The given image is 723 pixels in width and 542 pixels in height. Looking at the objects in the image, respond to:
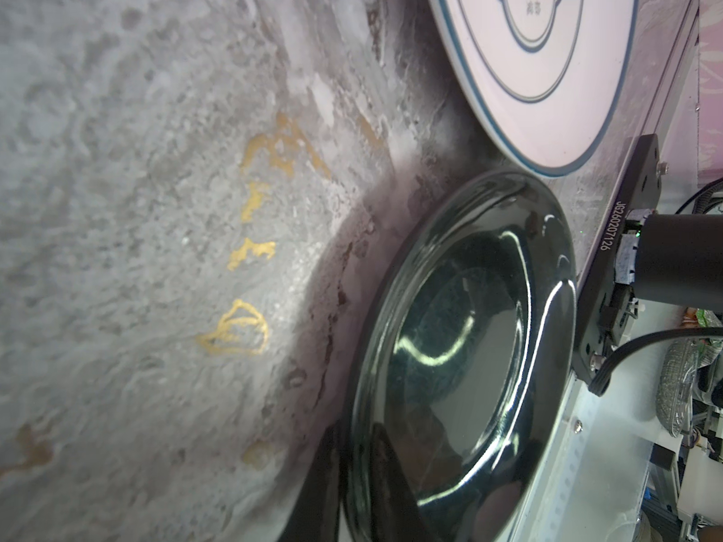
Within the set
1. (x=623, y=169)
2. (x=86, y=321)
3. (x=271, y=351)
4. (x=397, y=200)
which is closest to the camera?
(x=86, y=321)

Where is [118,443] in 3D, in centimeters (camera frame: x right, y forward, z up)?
(-5.1, 6.4, -3.4)

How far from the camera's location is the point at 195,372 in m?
0.071

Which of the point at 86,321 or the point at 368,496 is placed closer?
the point at 86,321

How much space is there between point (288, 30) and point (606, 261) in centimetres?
25.4

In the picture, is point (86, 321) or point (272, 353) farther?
point (272, 353)

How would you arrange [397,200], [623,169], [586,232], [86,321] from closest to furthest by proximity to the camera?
[86,321], [397,200], [586,232], [623,169]

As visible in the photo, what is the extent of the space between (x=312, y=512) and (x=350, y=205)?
0.233 feet

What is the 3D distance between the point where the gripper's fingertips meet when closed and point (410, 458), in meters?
0.034

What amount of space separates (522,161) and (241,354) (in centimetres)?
11.2

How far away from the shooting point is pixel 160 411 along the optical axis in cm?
6.8

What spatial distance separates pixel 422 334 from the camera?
0.113m

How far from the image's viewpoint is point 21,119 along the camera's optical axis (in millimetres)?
49

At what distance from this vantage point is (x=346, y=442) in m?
0.085

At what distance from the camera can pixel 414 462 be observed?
0.118 metres

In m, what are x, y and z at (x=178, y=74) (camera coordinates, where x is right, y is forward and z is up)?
(-0.038, 0.061, 0.038)

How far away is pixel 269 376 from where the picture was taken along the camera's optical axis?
8.3cm

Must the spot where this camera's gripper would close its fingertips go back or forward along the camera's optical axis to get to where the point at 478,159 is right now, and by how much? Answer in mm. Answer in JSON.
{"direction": "forward", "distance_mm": 33}

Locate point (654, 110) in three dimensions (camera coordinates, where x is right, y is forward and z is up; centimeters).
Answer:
(27.0, 28.1, 13.8)

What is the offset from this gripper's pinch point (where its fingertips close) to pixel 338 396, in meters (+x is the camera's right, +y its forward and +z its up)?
(-0.005, 0.004, 0.012)

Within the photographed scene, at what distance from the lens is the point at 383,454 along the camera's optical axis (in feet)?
0.258

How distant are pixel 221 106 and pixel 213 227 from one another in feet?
0.083

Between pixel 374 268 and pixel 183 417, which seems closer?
pixel 183 417

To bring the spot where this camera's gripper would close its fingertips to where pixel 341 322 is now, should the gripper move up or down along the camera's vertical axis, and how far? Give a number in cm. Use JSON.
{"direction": "up", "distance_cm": 3.4}

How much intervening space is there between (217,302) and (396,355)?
0.060 m

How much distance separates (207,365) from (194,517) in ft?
0.119

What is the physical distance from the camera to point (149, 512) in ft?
0.228
